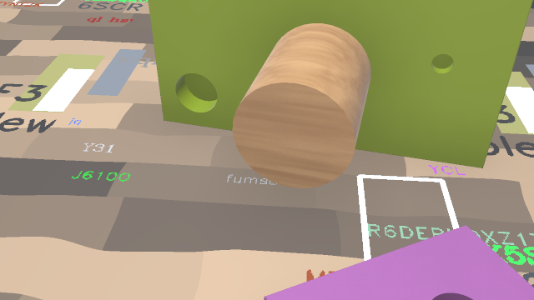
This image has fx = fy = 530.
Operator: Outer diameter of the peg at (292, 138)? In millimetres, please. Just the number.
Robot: 51
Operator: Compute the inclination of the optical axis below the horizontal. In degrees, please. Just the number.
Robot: 35
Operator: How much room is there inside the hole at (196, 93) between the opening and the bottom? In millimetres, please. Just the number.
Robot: 13
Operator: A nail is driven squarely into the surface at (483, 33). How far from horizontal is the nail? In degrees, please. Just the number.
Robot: 0
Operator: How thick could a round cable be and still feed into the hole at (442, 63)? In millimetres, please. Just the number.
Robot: 10
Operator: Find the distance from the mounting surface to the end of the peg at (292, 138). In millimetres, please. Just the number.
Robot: 61
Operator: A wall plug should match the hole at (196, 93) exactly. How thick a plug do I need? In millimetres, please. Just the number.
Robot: 24
